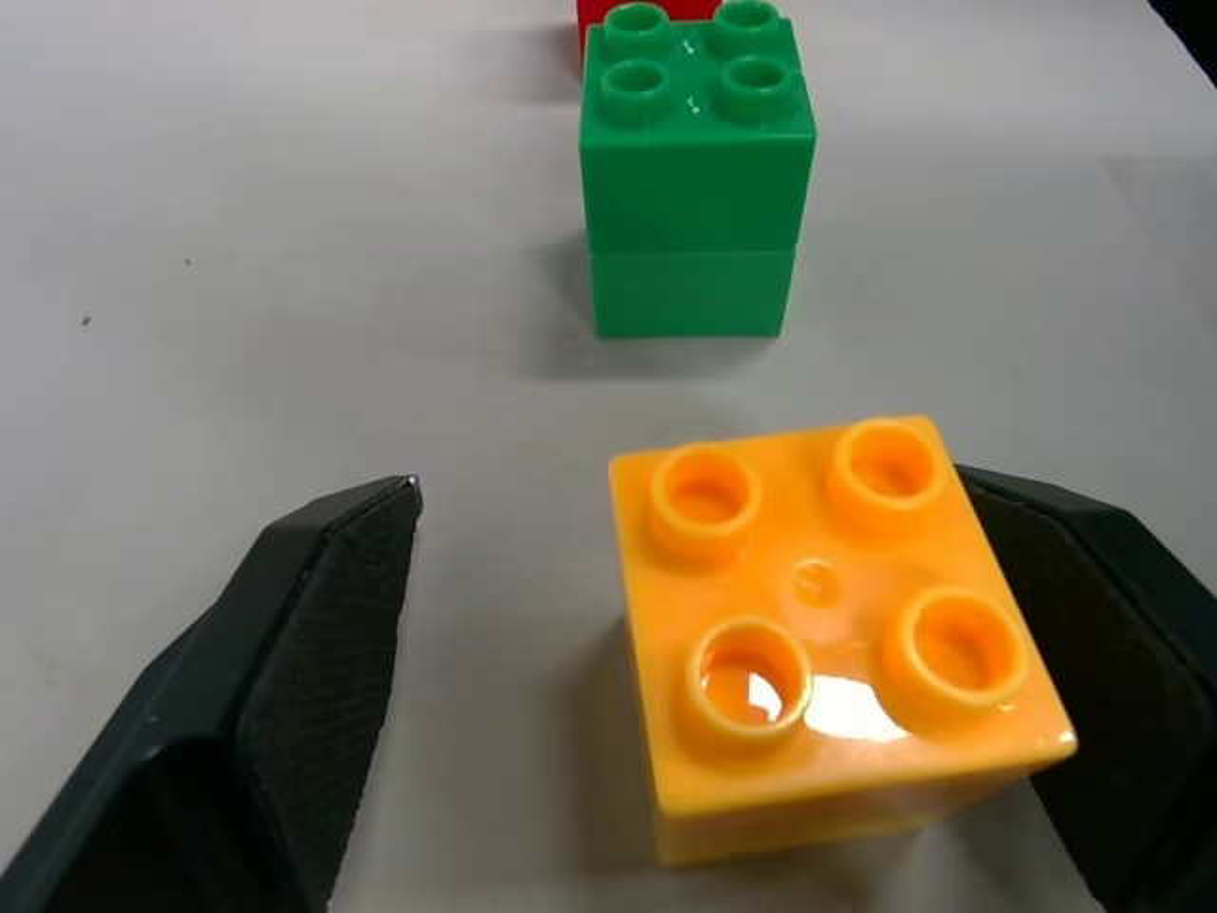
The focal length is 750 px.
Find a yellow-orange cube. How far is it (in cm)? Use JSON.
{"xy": [843, 679], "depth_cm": 6.3}
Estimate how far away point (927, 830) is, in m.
0.08
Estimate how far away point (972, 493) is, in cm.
8.8
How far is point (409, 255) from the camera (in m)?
0.14
